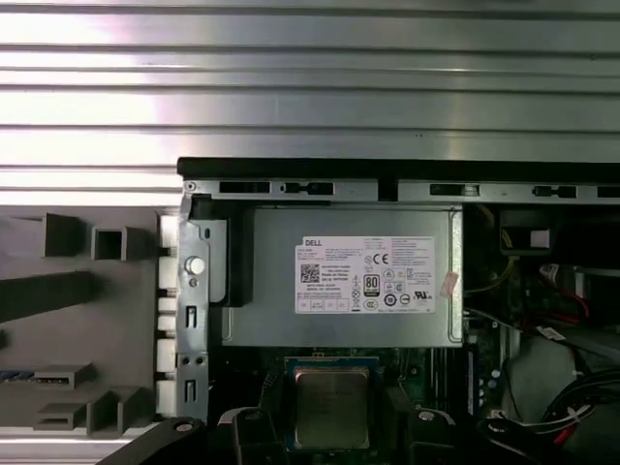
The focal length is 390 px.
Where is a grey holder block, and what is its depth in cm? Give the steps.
Position in the image: (52, 234)
Edges: (41, 217), (43, 257)
Span in pixels = sqrt((43 - 41)**2 + (257 - 217)**2) = 40 px
Physical span ~ 3.4 cm
Distance = focal length * physical span / span in pixels = 390 * 3.4 / 40 = 33.1 cm
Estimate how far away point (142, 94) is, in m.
0.374
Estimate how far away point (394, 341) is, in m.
0.213
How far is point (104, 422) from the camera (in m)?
0.328
